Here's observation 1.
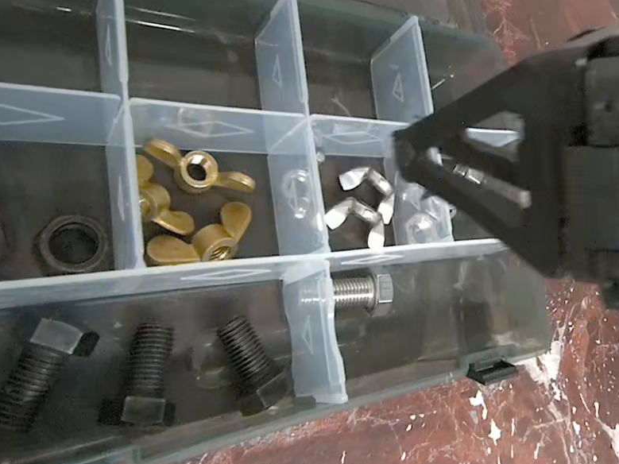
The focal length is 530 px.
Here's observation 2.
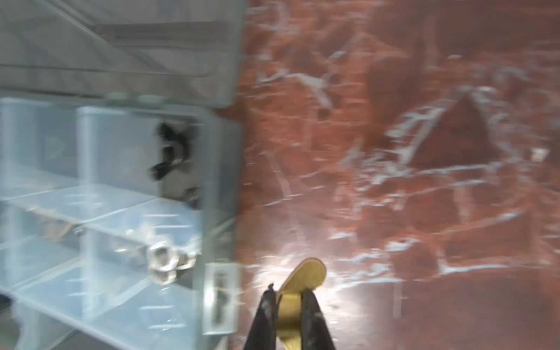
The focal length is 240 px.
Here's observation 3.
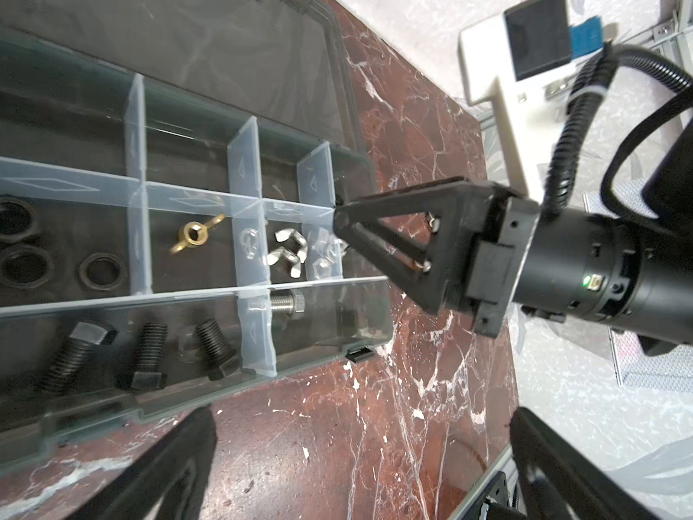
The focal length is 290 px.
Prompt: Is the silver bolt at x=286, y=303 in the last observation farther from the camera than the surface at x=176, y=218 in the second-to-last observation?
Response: Yes

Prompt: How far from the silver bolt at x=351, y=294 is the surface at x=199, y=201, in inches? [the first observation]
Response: 3 inches

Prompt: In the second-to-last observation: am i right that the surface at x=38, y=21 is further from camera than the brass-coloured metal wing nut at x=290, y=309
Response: Yes

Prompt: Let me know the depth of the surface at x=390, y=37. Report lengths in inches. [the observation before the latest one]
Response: 5 inches

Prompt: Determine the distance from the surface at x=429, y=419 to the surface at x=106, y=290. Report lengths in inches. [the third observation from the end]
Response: 7 inches

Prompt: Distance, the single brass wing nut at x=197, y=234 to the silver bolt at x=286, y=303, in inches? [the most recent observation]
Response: 4 inches

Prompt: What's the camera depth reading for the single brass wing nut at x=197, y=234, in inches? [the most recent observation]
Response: 10 inches

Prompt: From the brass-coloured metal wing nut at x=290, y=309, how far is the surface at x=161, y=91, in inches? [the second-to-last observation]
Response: 7 inches

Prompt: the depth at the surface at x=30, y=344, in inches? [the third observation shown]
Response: 7 inches

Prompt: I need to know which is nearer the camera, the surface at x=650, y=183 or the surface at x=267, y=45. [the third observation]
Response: The surface at x=650, y=183

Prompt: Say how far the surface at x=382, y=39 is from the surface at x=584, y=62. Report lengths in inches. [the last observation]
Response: 17 inches

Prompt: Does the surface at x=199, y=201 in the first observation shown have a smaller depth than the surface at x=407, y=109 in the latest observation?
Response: Yes

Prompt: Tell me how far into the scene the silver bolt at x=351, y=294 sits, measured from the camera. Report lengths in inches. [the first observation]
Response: 12 inches

